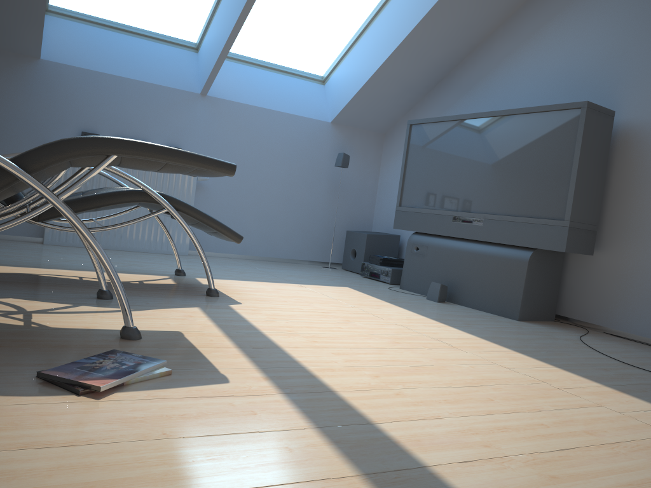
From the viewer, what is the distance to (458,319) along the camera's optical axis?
3.46 meters

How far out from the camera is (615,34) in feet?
12.6

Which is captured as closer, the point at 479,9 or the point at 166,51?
the point at 479,9

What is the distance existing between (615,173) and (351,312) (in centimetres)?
203

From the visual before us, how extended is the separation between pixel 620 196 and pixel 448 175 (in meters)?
1.25

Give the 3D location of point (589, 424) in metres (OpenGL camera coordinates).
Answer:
(0.81, -0.55, -1.72)

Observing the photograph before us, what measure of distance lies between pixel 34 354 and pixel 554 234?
305 centimetres

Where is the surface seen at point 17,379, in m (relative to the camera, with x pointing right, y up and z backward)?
(-0.81, -0.36, -1.48)

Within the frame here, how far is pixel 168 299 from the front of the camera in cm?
290

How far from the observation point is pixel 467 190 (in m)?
4.28

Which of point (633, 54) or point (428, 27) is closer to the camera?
point (633, 54)

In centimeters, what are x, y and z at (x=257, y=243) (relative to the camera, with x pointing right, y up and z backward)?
(-68, 0, -564)

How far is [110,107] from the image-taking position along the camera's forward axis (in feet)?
16.0

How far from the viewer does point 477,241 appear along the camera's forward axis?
4.18 metres

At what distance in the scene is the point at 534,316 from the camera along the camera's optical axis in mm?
3835

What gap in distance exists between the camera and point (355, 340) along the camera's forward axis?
2.50 m

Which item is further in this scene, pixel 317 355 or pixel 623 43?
pixel 623 43

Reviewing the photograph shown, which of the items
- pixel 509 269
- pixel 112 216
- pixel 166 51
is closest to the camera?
pixel 112 216

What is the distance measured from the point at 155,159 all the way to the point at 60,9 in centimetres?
367

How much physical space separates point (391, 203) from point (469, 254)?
1.93m

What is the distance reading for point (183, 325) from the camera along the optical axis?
2.35m

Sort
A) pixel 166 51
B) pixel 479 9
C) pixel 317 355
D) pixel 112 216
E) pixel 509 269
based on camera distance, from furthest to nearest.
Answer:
pixel 166 51
pixel 479 9
pixel 509 269
pixel 112 216
pixel 317 355

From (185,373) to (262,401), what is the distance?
0.98 feet
